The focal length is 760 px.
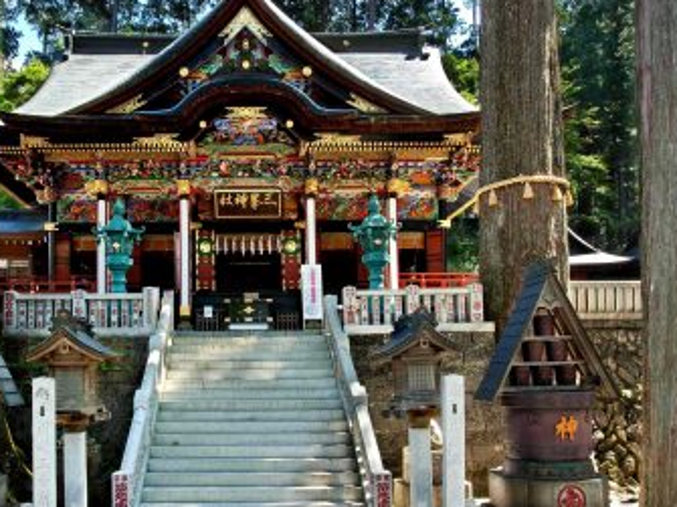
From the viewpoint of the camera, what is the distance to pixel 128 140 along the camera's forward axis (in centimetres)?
1427

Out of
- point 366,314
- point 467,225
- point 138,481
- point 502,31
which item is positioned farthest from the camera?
point 467,225

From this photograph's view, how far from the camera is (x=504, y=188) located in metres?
9.34

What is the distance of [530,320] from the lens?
6707 mm

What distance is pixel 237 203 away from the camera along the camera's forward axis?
15.6 m

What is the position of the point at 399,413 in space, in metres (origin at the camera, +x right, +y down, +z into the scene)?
(0.53, 1.44, 6.96)

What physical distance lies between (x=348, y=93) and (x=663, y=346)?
31.0ft

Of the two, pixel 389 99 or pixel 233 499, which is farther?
pixel 389 99

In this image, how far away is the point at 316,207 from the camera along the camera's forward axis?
1577cm

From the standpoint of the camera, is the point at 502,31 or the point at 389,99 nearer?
the point at 502,31

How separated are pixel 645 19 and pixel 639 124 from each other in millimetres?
1032

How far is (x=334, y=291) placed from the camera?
16.7 m

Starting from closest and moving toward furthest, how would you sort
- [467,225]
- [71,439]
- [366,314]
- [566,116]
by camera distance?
[71,439] → [366,314] → [566,116] → [467,225]

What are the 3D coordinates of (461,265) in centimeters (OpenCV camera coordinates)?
(472, 47, 3021)

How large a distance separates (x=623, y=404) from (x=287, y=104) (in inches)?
299

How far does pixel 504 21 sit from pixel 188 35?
756 centimetres

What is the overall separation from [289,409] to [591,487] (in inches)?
159

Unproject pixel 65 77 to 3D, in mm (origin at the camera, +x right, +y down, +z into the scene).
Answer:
(-7025, -4527, 18971)

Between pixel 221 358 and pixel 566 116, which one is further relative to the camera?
pixel 566 116

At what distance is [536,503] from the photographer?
21.9 ft

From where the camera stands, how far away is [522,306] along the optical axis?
22.8ft

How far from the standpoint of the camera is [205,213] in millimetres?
15740

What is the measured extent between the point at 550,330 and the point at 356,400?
293cm
